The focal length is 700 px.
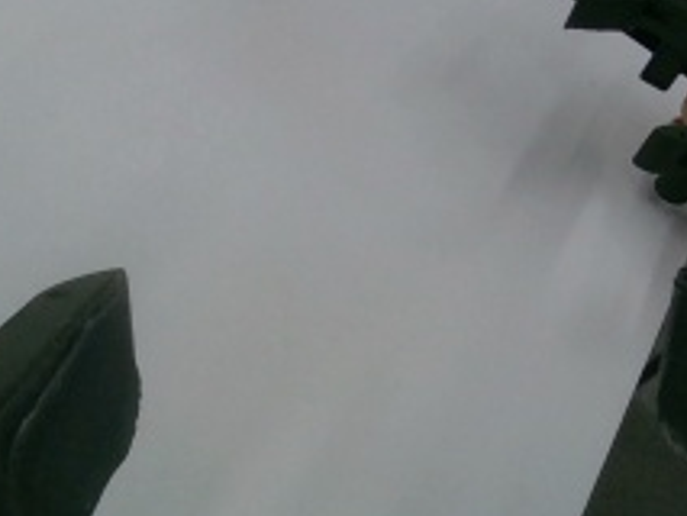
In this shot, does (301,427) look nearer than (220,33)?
Yes

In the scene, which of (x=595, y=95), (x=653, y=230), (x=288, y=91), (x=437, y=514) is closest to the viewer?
(x=437, y=514)

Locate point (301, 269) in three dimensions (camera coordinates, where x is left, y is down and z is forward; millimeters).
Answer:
(20, 6, 337)

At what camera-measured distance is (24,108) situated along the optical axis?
334 mm

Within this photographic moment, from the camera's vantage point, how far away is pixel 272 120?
38.2cm

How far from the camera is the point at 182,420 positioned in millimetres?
279

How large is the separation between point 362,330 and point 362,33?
212 mm

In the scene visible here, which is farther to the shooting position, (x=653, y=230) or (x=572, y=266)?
(x=653, y=230)

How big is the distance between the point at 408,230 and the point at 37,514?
31.5cm

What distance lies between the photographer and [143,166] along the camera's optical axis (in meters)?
0.339

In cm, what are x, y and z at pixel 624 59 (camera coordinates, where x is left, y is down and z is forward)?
(-21.1, -14.9, 53.2)

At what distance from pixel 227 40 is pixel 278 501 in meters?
0.260

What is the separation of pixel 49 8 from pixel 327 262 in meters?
0.205

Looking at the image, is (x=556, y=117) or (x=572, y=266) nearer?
(x=572, y=266)

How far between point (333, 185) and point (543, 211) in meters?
0.131

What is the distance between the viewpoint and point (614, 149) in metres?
0.469

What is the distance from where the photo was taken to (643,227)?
437mm

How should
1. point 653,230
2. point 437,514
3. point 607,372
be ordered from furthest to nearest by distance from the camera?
point 653,230 > point 607,372 > point 437,514

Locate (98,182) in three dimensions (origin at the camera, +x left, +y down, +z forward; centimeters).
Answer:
(11.5, -3.5, 32.5)

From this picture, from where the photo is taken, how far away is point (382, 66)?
0.437 m

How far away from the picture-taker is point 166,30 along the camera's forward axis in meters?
0.392

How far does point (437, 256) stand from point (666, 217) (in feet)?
0.578

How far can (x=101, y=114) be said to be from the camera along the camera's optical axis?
34.6cm
